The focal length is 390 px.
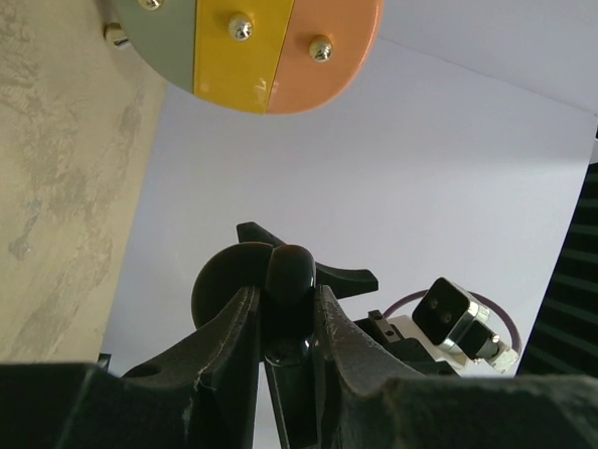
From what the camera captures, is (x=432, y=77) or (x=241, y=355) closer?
(x=241, y=355)

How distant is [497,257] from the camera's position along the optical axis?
87.0 cm

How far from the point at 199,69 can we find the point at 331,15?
5.68 inches

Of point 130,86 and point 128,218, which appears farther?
point 128,218

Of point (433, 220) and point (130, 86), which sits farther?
point (433, 220)

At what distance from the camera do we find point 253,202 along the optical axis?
75.7 centimetres

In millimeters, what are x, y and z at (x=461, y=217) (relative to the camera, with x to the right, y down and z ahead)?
(355, -14, 845)

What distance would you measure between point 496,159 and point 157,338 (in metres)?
0.80

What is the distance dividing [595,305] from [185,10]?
2.38m

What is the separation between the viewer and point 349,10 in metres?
0.33

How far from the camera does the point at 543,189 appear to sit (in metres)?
0.87

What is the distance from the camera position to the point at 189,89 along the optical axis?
423 mm

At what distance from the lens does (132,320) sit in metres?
0.73

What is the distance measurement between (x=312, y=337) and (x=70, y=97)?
34.6cm

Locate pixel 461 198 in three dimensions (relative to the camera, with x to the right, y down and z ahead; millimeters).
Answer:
(354, -56, 841)

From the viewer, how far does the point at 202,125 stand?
2.393ft

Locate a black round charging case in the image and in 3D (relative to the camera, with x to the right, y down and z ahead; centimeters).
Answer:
[289, 273], at (-0.3, 1.8, 14.2)

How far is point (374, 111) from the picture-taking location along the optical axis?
0.79m
